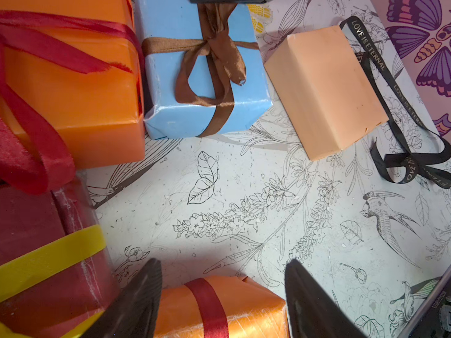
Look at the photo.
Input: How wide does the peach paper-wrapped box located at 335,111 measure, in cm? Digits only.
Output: 13.6
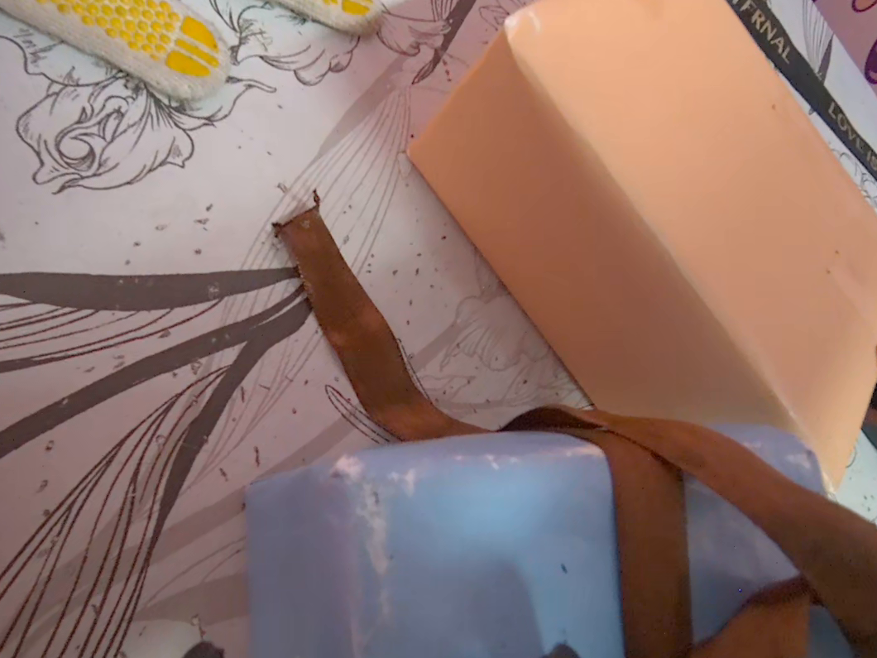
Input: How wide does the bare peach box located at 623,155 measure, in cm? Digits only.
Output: 16.7
